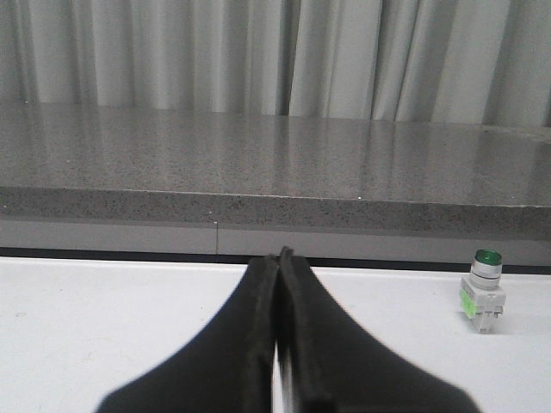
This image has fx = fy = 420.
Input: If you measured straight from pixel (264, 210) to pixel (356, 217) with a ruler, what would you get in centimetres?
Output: 11 cm.
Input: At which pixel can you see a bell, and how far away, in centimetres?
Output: Not found.
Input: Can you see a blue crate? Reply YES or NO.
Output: NO.
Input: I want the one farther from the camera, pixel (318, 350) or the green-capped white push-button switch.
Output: The green-capped white push-button switch.
